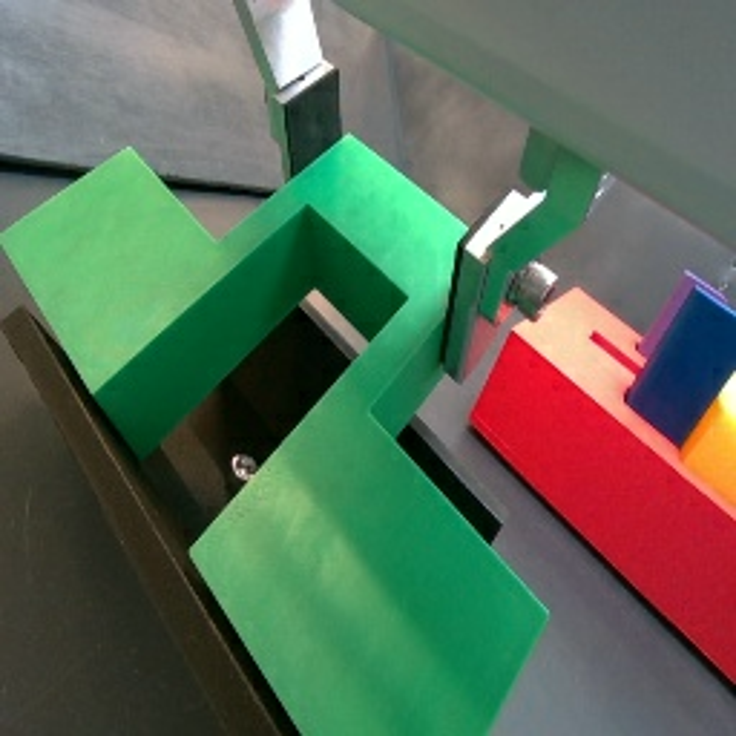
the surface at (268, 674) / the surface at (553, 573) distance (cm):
17
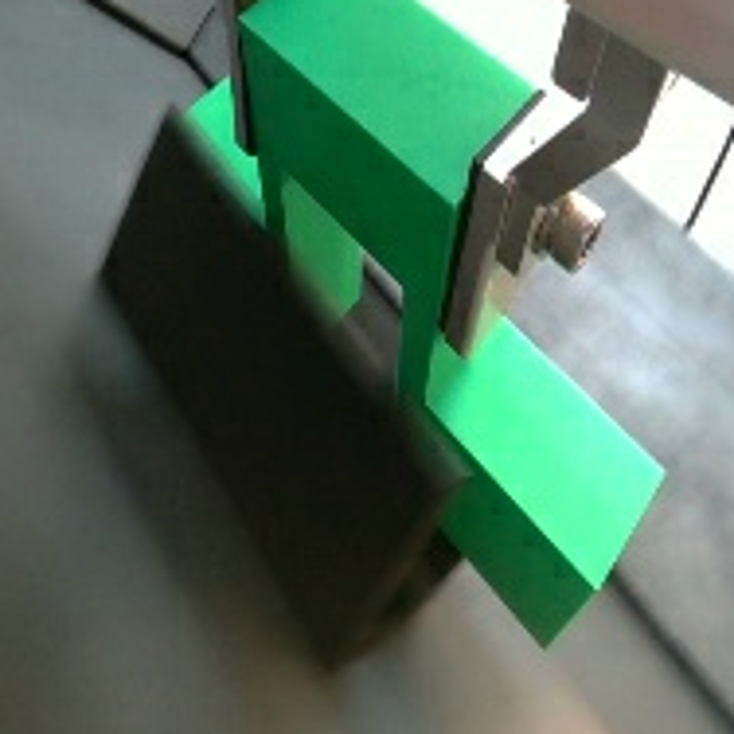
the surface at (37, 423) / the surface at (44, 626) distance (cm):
4
